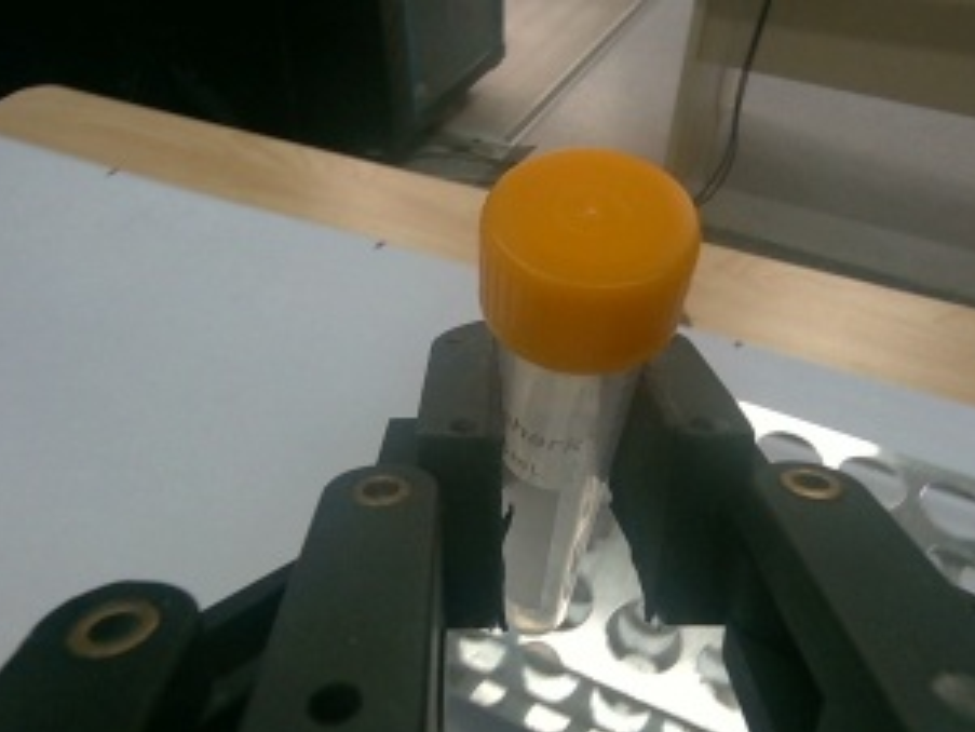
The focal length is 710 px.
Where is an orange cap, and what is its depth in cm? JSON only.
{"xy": [587, 218], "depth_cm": 5.8}
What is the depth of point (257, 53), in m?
1.422
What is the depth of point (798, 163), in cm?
175.6
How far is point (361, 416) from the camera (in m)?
0.314
